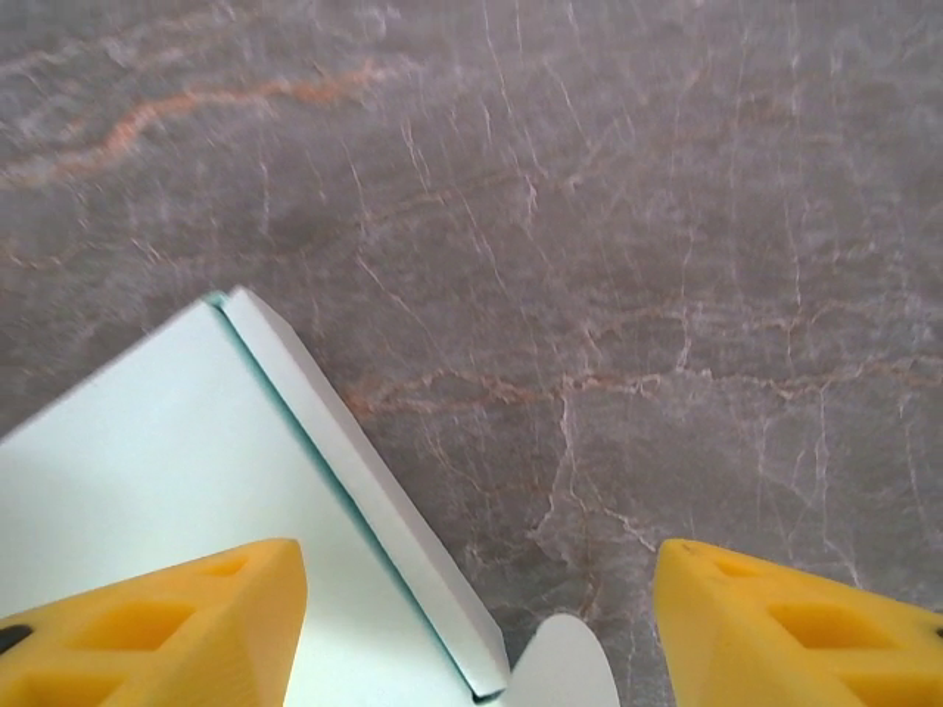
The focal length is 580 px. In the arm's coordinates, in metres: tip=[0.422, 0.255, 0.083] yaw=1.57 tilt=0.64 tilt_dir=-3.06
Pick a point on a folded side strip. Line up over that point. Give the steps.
Folded side strip: at (355, 470)
Going straight down, the gripper lands at: (493, 520)
Error right in the image ~ -0.027 m
Error up in the image ~ 0.014 m
Image right, in the arm's axes = (cos(yaw), sin(yaw)) = (cos(1.57), sin(1.57)) = (0.001, 1.000)
Image up, in the arm's axes = (-sin(yaw), cos(yaw)) = (-1.000, 0.001)
Move = error right * image right + error up * image up = -0.027 * (0.001, 1.000) + 0.014 * (-1.000, 0.001) = (-0.014, -0.027) m
Target = tip + move = (0.422, 0.255) + (-0.014, -0.027) = (0.408, 0.228) m
Distance to move = sqrt((-0.014)**2 + (-0.027)**2) = 0.030 m
Lined up before the move (within 0.02 m)? 0.030 >= 0.02, so no
